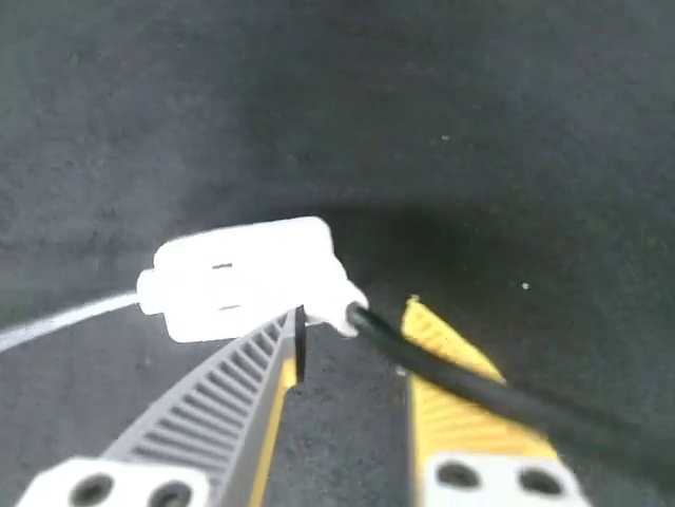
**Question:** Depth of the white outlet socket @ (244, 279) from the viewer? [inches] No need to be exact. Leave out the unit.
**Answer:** 5

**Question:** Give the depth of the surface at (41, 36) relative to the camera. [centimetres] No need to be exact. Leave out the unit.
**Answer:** 15

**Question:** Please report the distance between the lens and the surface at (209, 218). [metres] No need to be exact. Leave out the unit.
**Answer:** 0.16

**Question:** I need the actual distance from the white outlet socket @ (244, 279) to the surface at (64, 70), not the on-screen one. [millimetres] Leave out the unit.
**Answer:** 91

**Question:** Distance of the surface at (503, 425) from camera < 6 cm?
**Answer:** no

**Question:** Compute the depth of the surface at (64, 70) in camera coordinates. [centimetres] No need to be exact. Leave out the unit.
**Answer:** 15

